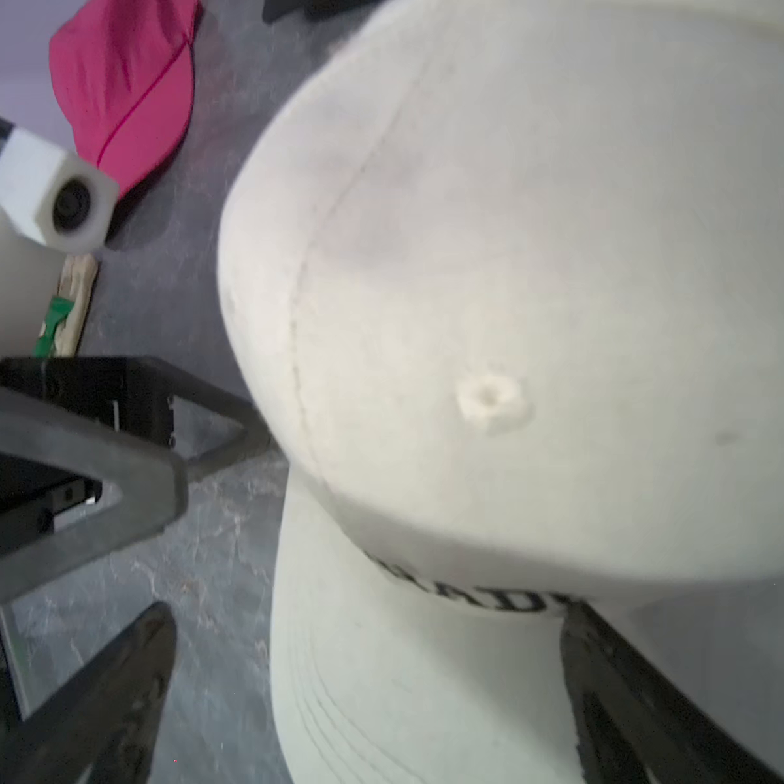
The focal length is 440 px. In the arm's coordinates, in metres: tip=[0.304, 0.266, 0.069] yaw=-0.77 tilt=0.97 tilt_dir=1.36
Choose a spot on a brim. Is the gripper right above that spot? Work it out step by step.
Brim: at (419, 690)
Where the gripper would land: (478, 601)
Gap right in the image ≈ -0.023 m
Gap up in the image ≈ -0.027 m
Image right, in the arm's axes = (cos(yaw), sin(yaw)) = (cos(-0.77), sin(-0.77)) = (0.718, -0.696)
Image up, in the arm's axes = (-sin(yaw), cos(yaw)) = (0.696, 0.718)
Move = gap right × image right + gap up × image up = -0.023 × (0.718, -0.696) + (-0.027) × (0.696, 0.718) = (-0.035, -0.003) m
Target = tip + move = (0.304, 0.266) + (-0.035, -0.003) = (0.269, 0.263) m
Distance to move = √((-0.035)² + (-0.003)²) = 0.035 m
Lined up (within 0.02 m)? 0.035 ≥ 0.02, so no
